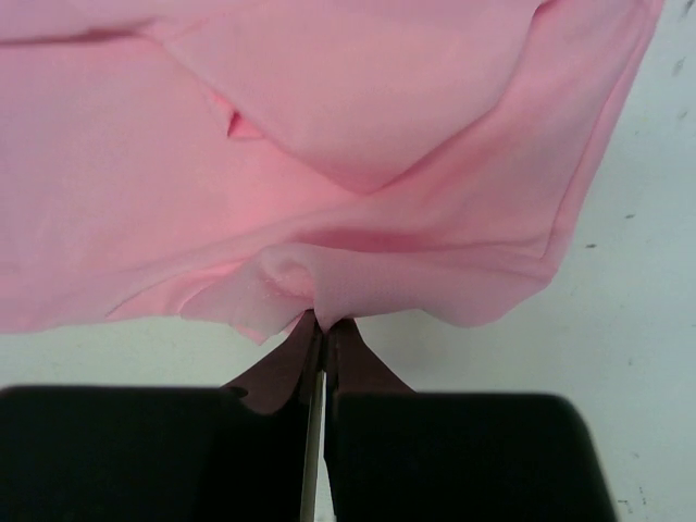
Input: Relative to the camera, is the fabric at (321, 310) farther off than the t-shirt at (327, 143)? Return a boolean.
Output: False
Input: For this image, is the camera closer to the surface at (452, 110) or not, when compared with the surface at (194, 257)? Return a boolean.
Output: True
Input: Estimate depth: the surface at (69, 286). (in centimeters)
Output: 24.5 centimetres
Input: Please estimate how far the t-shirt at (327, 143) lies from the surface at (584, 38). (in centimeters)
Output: 11.7 centimetres
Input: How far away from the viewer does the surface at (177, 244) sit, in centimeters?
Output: 22.8 centimetres
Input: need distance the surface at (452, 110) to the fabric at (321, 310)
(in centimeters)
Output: 10.7 centimetres
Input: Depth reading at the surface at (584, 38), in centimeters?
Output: 17.7 centimetres
